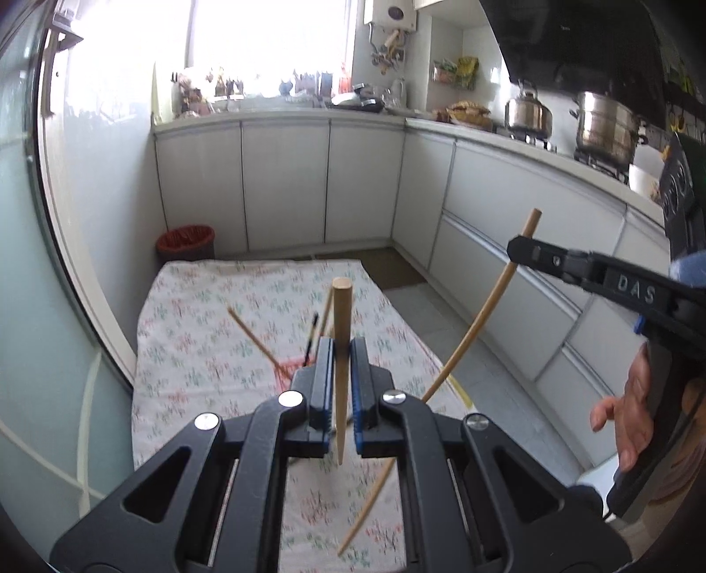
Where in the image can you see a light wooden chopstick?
[341,335]

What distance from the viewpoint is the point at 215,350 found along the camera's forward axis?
0.507m

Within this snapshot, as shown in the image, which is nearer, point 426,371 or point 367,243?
point 426,371

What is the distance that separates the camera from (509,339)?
0.816 m

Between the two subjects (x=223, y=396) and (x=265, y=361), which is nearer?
(x=223, y=396)

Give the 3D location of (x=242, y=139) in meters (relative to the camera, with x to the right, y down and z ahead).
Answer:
(-0.422, -0.591, 0.988)

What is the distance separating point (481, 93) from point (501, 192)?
3.320ft

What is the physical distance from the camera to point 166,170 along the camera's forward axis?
92.9 cm

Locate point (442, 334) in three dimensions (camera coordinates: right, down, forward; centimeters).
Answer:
(40.8, 22.8, 103.5)

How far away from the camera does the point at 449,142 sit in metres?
0.946

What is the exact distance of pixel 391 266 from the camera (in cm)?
145.3

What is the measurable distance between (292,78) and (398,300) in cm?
146.5

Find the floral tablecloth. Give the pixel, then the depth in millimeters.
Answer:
(185, 353), 486 millimeters

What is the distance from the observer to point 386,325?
2.021ft

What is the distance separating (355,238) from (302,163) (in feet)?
1.697

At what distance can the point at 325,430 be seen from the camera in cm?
7.2

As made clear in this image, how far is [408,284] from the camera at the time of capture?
1322mm

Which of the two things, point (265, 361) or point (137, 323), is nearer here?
point (265, 361)

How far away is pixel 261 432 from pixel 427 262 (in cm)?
127.7
